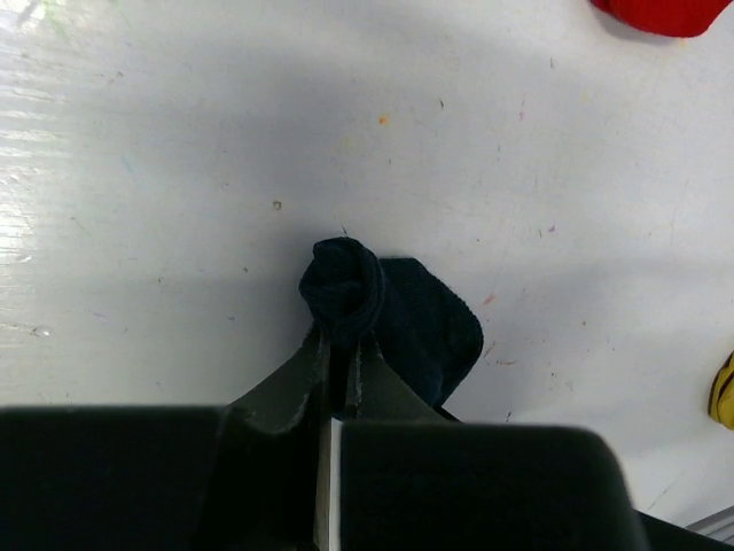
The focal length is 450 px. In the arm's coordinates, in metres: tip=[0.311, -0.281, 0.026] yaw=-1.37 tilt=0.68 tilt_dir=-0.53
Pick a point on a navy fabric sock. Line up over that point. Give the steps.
Navy fabric sock: at (358, 293)
Spot straight below the gripper: (327, 311)
Error right in the image ≈ -0.001 m
Error up in the image ≈ 0.017 m
Image right, in the arm's axes = (cos(yaw), sin(yaw)) = (cos(-1.37), sin(-1.37)) = (0.199, -0.980)
Image up, in the arm's axes = (-sin(yaw), cos(yaw)) = (0.980, 0.199)
Move = error right × image right + error up × image up = -0.001 × (0.199, -0.980) + 0.017 × (0.980, 0.199) = (0.016, 0.004) m
New position = tip + move = (0.311, -0.281) + (0.016, 0.004) = (0.327, -0.277) m
Length of the move = √(0.016² + 0.004²) = 0.016 m
Lined up before the move (within 0.02 m)? 0.016 < 0.02, so yes
